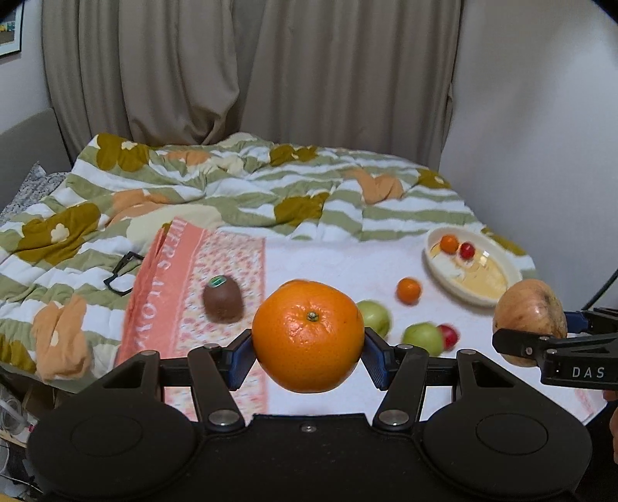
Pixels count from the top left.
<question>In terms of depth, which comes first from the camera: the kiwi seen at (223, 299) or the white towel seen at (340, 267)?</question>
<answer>kiwi</answer>
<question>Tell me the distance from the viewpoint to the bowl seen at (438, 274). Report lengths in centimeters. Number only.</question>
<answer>42.2</answer>
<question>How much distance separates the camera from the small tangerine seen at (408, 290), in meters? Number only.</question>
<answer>0.387</answer>
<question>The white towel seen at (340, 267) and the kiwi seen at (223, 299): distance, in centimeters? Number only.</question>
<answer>19.2</answer>
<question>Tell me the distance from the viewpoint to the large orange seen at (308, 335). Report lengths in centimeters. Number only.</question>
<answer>12.1</answer>
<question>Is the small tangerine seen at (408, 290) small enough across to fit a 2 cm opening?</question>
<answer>No.</answer>
